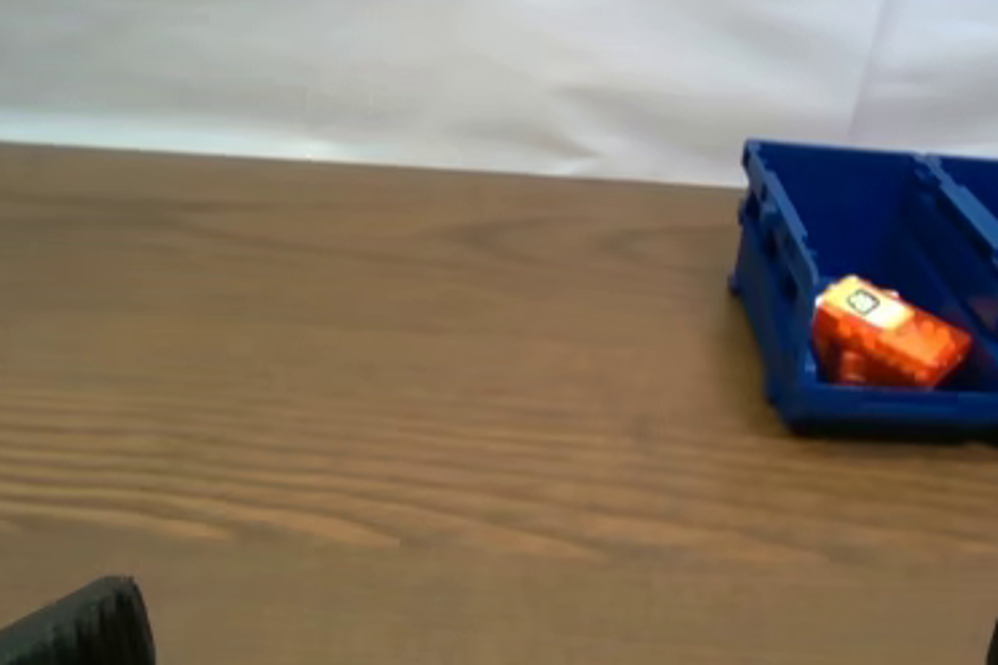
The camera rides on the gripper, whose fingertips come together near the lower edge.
Question: The orange candy at column 883, row 344 closer than 20cm to the fingertips? Return JSON.
Answer: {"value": false}

